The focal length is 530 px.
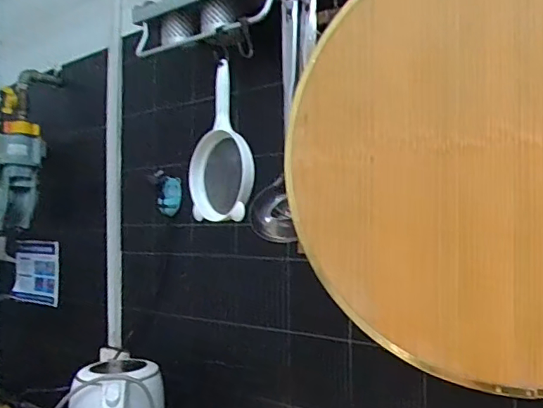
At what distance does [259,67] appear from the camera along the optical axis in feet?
2.28

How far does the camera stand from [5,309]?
4.586ft

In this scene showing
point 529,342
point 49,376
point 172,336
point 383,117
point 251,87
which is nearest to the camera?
point 529,342

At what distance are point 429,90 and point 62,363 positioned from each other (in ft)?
3.95

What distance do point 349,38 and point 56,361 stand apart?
1.17m

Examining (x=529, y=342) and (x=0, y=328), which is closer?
(x=529, y=342)

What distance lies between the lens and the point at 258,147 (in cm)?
68.1

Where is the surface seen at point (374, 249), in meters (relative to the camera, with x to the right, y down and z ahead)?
(0.109, 0.048, 0.558)

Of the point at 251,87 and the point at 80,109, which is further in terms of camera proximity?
the point at 80,109

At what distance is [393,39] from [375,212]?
0.605 feet

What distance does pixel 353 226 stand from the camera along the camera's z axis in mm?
569

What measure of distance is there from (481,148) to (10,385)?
120.8 centimetres

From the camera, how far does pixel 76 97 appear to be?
1344 millimetres

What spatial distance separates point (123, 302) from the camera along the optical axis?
1.10 metres

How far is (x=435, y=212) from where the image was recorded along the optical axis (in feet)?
1.74

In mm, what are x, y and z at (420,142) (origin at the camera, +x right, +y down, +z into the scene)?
(153, -63, 540)

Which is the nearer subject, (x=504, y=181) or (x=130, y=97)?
(x=504, y=181)

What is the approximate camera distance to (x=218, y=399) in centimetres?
84.4

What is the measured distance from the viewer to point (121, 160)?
112.2 centimetres

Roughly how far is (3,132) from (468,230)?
1.08 m

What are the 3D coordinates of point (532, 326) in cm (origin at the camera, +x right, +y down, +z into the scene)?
(24.4, 11.5, 49.5)

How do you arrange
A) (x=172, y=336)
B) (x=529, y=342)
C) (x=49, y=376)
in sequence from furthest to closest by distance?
(x=49, y=376)
(x=172, y=336)
(x=529, y=342)

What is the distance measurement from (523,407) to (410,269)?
24.4 centimetres
